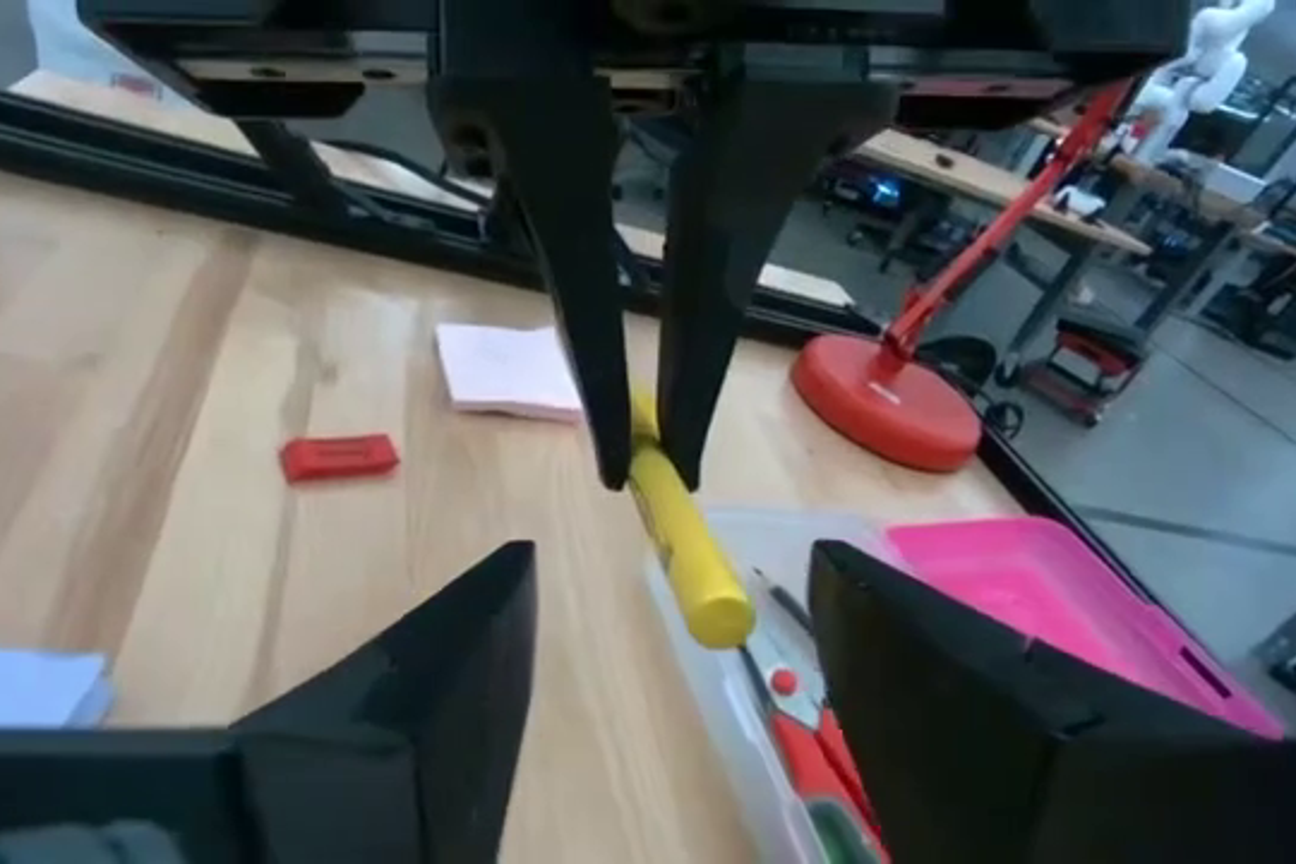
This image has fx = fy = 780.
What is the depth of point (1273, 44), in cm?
402.5
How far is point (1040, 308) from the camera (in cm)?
316.0
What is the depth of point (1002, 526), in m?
0.448
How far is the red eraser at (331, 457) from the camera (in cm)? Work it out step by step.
Physical size ≈ 4.9 cm
Opposite edges: (281, 463), (393, 450)
Size in pixels = √((393 - 281)² + (463 - 450)²) = 113 px
Distance = focal length · physical size / size in pixels = 780 · 4.9 / 113 = 33.8 cm
